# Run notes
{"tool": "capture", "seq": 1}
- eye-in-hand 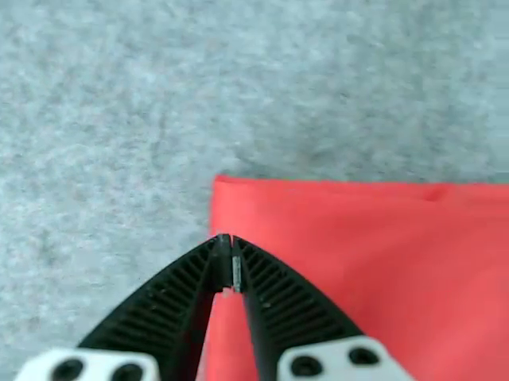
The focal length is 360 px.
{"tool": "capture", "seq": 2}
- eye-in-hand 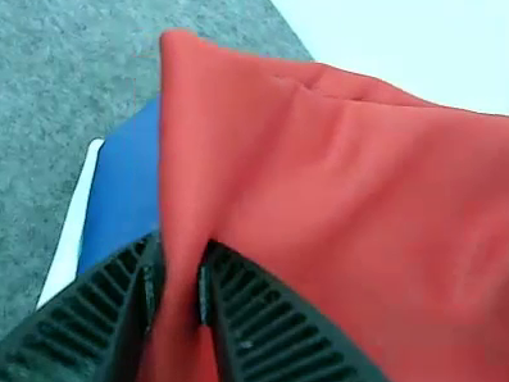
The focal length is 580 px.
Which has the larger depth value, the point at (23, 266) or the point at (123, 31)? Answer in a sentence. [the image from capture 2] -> The point at (123, 31) is the more distant one.
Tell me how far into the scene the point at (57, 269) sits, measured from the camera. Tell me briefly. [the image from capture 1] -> About 17.5 centimeters from the camera.
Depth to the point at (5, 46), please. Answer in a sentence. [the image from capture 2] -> The camera is 29.5 centimeters from the point at (5, 46).
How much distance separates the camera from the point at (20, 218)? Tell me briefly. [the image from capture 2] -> Around 25.9 centimeters.
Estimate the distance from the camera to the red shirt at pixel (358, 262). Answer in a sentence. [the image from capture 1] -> That's 18.2 centimeters.
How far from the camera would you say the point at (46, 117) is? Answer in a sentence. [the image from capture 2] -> The camera is 29.1 centimeters from the point at (46, 117).
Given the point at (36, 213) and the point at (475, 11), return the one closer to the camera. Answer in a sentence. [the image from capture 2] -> Pretty sure it's the point at (36, 213).
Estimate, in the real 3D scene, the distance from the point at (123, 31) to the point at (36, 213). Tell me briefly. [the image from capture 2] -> Approximately 13.2 centimeters.
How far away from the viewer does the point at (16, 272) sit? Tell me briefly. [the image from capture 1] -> 17.3 centimeters.
